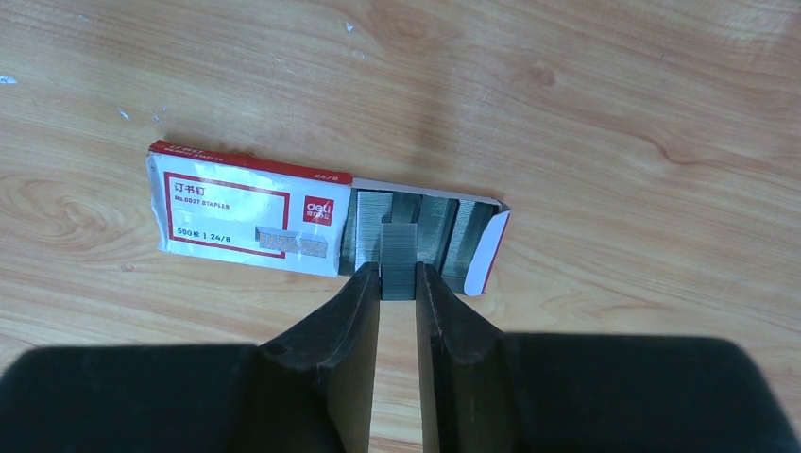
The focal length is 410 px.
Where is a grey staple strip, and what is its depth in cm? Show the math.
Location: (399, 233)
Endpoints: (396, 300), (399, 223)
Size in the image = √((399 - 396)² + (300 - 223)²) = 77 px
Physical size ≈ 2.7 cm
Distance = focal length × physical size / size in the image = 410 × 2.7 / 77 = 14.4 cm
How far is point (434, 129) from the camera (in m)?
0.140
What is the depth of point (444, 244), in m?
0.154
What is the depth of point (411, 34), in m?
0.126
